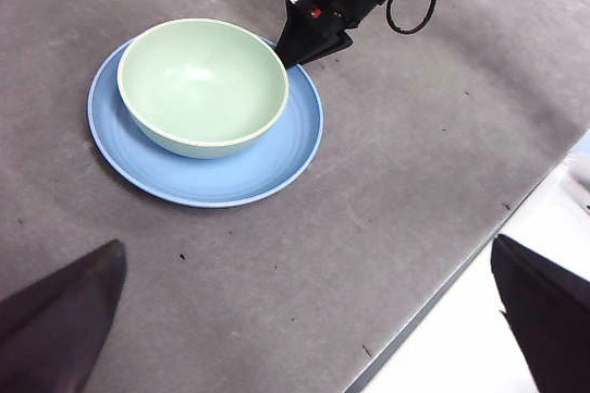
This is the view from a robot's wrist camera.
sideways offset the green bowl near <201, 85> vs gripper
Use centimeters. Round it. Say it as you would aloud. eleven centimetres to the left
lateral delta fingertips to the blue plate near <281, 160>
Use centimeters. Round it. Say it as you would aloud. three centimetres to the left
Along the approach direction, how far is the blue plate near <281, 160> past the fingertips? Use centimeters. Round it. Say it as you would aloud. thirty-one centimetres
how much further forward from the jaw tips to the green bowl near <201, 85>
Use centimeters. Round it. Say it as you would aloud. thirty-six centimetres
